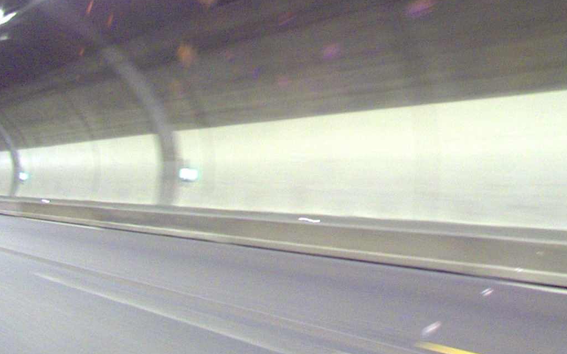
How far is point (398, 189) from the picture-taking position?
14632mm

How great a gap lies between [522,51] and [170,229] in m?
8.78

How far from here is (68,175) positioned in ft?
104

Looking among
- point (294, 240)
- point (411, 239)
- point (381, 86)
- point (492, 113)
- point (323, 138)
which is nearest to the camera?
point (411, 239)

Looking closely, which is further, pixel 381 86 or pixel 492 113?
pixel 381 86

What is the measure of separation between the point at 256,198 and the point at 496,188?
8733mm

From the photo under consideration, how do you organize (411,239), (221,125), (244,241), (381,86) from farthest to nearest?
(221,125) → (381,86) → (244,241) → (411,239)

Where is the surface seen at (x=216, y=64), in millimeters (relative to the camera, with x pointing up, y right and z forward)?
(3688, -2216, 18753)

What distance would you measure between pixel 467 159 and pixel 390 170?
2375 mm

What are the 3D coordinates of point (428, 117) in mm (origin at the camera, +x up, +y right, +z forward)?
(1495, 3749, 13899)

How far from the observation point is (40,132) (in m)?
33.5

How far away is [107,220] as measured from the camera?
15.4 m

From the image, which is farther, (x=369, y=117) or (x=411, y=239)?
(x=369, y=117)

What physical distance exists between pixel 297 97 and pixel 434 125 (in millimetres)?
4865

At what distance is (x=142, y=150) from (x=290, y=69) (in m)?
11.0

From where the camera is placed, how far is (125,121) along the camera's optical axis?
25.5 m

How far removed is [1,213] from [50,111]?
10912 millimetres

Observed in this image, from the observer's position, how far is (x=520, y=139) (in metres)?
12.2

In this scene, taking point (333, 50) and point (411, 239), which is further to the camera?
point (333, 50)

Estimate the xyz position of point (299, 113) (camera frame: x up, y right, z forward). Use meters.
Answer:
(1.95, 0.54, 17.34)

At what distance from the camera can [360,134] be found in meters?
15.7

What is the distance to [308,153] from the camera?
57.0 ft

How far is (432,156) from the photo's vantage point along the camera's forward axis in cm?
1392
